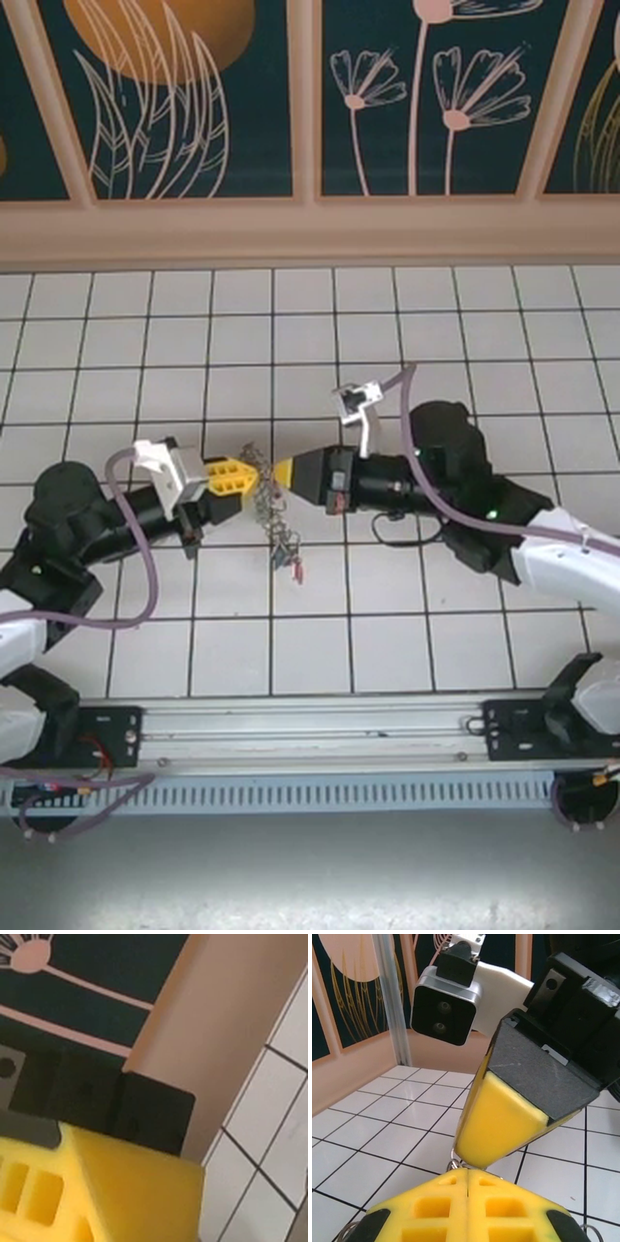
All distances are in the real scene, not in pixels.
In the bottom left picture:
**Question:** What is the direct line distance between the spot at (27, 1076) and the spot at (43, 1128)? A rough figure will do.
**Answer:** 6 cm

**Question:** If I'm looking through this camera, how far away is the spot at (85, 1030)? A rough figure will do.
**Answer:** 67 cm

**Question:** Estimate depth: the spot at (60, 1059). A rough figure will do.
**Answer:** 19 cm

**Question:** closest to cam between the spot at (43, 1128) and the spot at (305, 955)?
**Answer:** the spot at (43, 1128)

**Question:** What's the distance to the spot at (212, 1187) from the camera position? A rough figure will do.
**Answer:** 63 cm

